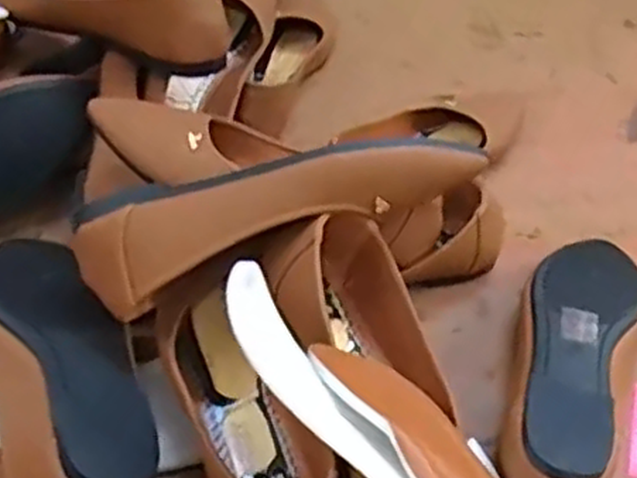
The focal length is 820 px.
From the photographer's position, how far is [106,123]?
0.560 metres

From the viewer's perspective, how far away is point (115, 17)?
59.8 centimetres

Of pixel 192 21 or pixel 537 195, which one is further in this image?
pixel 537 195

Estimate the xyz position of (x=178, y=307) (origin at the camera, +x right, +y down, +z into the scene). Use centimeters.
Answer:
(-8.6, 4.2, 51.7)

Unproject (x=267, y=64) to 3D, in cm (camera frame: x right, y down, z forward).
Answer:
(-5.1, -17.6, 82.5)

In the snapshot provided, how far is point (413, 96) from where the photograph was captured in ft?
2.644

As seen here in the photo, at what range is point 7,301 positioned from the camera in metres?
0.533

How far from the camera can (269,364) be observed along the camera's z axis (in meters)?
0.388

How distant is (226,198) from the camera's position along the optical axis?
0.460 metres

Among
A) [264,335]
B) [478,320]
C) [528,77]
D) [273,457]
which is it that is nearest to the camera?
[264,335]

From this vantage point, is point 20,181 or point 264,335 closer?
point 264,335

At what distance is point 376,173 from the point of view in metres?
0.460

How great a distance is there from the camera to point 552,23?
36.10 inches

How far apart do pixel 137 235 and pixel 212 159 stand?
0.090 metres

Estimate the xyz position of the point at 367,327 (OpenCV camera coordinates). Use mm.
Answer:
(32, 56, 518)

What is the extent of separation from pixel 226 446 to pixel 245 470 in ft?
0.060

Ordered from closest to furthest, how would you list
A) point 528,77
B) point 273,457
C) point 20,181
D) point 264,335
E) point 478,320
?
point 264,335
point 273,457
point 478,320
point 20,181
point 528,77

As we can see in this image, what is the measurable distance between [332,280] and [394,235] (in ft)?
0.204

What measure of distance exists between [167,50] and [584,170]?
1.247 feet

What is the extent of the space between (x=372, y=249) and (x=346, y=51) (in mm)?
388

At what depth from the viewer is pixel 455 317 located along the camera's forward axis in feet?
1.909

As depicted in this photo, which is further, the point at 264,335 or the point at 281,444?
the point at 281,444

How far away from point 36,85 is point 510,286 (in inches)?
15.27
